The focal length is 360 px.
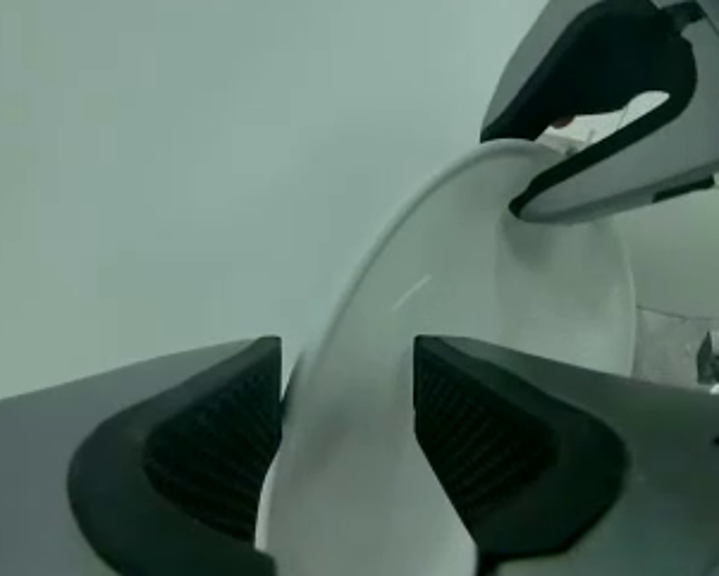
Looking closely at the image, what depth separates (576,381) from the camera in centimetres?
6.7

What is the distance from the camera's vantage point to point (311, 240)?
1.646 ft

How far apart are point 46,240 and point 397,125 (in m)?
0.498

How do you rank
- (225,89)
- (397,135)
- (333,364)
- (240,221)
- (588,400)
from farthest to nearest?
(397,135) > (240,221) > (225,89) > (333,364) > (588,400)

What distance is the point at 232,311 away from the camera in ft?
1.490

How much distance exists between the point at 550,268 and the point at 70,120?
0.376 m

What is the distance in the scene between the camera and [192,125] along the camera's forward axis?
0.322m

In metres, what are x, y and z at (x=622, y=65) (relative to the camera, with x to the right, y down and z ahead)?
(0.118, -0.088, 0.117)

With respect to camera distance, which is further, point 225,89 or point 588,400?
point 225,89

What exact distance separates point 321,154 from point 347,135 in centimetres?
5.3

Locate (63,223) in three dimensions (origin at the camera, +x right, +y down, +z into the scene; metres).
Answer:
(-0.274, -0.041, 0.279)

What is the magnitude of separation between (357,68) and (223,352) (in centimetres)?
46.6

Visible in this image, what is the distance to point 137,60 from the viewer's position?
0.838ft

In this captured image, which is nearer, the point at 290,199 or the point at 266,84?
the point at 266,84

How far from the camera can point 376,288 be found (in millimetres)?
115

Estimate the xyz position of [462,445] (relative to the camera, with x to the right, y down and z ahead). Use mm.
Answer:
(24, 39, 89)

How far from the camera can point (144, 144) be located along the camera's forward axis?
0.981 ft

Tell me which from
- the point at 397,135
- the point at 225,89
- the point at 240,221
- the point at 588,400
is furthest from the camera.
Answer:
the point at 397,135

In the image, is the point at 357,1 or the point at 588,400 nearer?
the point at 588,400

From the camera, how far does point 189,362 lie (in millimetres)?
81

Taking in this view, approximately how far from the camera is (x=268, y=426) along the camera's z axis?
0.329ft

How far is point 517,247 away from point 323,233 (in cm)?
39.4

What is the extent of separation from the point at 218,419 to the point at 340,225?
0.472 m
